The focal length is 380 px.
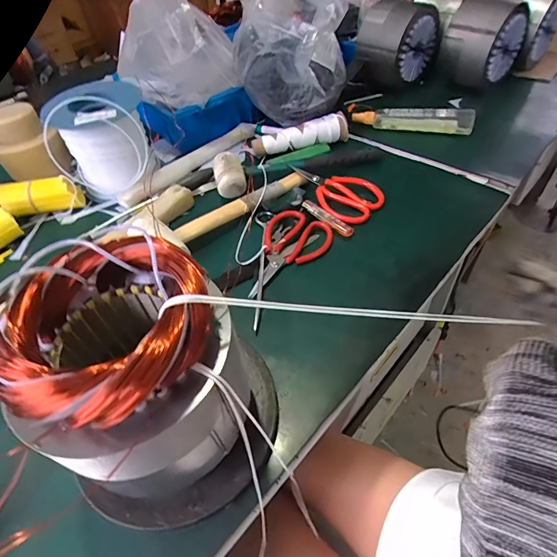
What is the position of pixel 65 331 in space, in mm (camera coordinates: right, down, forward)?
(-158, 39, 279)

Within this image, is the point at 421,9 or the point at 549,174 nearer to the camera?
the point at 421,9

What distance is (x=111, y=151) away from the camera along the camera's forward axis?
0.60 meters

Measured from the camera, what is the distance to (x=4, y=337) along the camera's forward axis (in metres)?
0.23

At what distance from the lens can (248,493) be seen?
0.33 meters

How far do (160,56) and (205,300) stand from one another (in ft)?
1.78

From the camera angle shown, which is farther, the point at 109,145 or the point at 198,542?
the point at 109,145

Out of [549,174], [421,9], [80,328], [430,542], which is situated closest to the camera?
[80,328]

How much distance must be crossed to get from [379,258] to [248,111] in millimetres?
416

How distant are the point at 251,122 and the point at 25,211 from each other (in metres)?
0.43

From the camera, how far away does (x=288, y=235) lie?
53.1cm

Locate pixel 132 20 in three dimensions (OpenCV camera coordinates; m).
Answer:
(-0.236, -0.420, 0.613)

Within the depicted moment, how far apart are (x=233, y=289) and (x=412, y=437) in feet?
2.63

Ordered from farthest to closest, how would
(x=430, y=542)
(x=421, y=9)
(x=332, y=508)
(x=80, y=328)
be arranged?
(x=421, y=9)
(x=332, y=508)
(x=430, y=542)
(x=80, y=328)

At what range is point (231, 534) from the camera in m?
0.32

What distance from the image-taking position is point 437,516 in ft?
1.47

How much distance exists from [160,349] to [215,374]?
40 millimetres

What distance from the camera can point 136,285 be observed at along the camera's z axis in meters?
0.30

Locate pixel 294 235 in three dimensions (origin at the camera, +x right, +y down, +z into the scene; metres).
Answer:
(0.022, -0.060, 0.529)

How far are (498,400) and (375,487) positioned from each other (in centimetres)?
50.0

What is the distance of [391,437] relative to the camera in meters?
1.03

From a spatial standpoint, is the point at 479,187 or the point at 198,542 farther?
the point at 479,187

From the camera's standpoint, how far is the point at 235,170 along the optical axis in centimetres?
60.7
